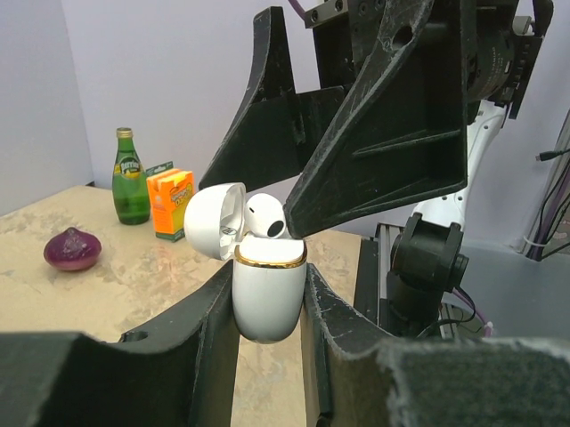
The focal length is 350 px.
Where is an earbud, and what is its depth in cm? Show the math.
Pixel: (264, 209)
Edges: (245, 215), (284, 215)
Span in the image = 284 - 245 = 39 px
Real span: about 1.4 cm
Distance from the camera = focal length * real span / span in the image = 350 * 1.4 / 39 = 12.6 cm
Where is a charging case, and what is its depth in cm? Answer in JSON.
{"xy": [270, 266], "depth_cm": 9.5}
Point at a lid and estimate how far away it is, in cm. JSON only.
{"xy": [215, 211], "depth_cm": 10.3}
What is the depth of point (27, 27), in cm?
67.7
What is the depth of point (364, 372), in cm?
4.2
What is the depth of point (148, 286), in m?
0.526
